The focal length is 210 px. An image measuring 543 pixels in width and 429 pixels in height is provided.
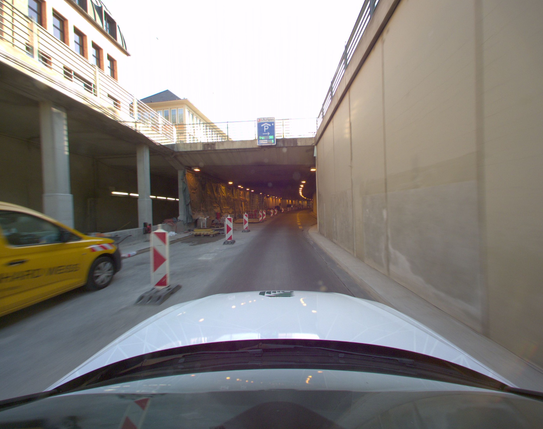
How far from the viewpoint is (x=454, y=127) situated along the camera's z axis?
8.38 feet

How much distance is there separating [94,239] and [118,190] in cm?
1318

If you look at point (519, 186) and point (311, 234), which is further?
point (311, 234)

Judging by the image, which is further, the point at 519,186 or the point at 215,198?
the point at 215,198

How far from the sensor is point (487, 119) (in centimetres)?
214

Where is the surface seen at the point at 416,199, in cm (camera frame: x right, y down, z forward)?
(230, -25, 333)

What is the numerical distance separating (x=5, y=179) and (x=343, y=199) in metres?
13.7

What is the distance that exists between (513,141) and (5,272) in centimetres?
591

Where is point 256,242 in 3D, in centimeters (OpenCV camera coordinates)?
(-68, 127, 989)

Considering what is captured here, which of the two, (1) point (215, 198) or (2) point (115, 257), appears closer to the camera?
(2) point (115, 257)

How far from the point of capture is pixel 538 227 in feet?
5.83

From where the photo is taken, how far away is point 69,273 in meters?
3.63

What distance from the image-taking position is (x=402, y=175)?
3.67 meters

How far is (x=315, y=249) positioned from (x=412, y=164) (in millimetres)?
5293

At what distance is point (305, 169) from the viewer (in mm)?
16326

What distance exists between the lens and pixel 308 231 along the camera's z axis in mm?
12859

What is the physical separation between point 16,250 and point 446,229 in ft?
19.0

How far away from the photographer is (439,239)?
114 inches

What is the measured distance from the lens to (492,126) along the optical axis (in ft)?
6.86

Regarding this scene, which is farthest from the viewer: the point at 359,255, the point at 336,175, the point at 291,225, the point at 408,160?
the point at 291,225

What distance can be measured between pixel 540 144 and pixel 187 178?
51.7 ft

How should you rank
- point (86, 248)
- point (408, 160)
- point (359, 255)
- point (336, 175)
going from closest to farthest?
point (408, 160)
point (86, 248)
point (359, 255)
point (336, 175)

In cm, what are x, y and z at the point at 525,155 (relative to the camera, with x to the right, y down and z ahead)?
(225, -52, 183)
